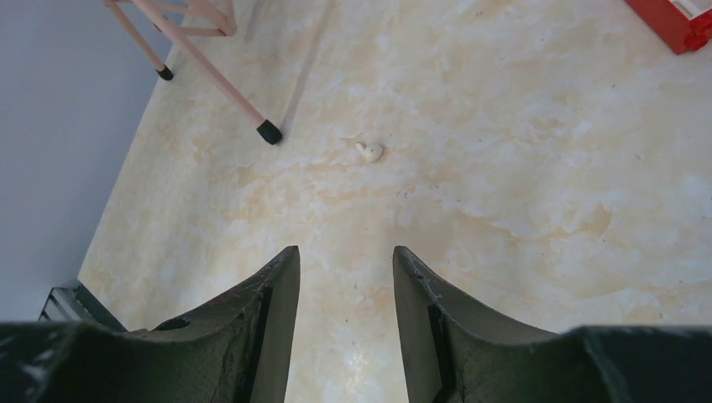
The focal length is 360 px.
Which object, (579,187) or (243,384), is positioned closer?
(243,384)

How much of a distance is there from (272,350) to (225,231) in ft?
1.161

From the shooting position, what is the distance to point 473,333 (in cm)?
6.5

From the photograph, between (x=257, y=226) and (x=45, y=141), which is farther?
(x=45, y=141)

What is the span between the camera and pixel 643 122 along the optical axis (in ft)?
0.758

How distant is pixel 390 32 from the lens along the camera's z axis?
14.52 inches

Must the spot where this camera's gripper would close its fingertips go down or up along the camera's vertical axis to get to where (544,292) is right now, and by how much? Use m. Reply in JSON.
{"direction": "down", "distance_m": 0.037}

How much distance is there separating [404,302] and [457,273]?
0.166 meters

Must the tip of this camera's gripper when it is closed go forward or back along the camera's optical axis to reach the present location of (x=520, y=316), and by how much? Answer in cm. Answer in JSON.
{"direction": "forward", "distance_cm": 9.0}

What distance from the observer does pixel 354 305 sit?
0.308 meters

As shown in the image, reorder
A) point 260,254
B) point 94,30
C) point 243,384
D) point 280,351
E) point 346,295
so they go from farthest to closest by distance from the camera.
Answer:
point 94,30
point 260,254
point 346,295
point 280,351
point 243,384

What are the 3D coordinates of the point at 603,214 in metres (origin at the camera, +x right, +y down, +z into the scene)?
(0.158, 0.007, 0.229)

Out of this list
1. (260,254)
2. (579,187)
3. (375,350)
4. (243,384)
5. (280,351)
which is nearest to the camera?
(243,384)

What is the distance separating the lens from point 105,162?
64.3 cm

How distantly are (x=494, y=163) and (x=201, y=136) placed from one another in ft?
1.311

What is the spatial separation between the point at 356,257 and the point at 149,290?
32.3 cm

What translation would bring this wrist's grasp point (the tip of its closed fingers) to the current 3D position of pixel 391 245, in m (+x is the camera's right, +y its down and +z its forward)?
(0.034, 0.014, 0.155)

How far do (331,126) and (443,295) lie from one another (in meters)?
0.306

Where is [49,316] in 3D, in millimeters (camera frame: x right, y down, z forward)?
(-518, 191, 607)

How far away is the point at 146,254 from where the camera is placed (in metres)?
0.503

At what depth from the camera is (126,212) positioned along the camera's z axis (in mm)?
566

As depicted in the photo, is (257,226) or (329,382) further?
(257,226)

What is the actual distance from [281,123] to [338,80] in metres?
0.084

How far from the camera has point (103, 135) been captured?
63.5 centimetres

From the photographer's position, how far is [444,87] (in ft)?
1.041

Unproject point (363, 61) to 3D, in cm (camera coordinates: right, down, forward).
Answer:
(0.7, -14.8, 37.8)

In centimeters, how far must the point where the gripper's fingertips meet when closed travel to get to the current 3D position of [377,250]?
16.3
